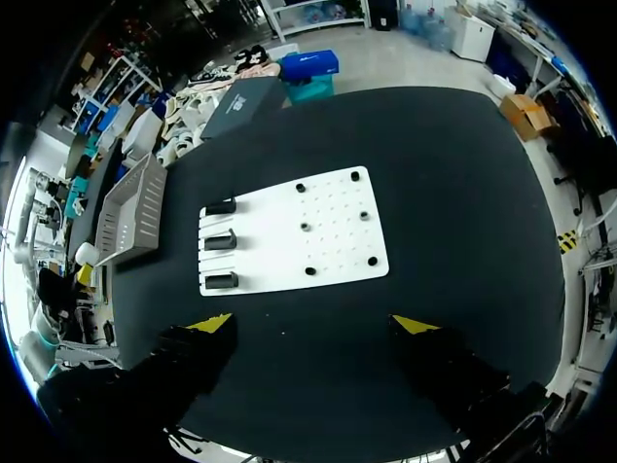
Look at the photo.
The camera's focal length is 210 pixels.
- How far from the camera would you say point (284,103) is?
- Its depth is about 73.9cm.
- Relative to the camera, is point (316,232) farther off than point (345,90)?
- No.
- In terms of depth, which comes first from the camera: point (204,294) or point (284,367)?
- Looks like point (284,367).
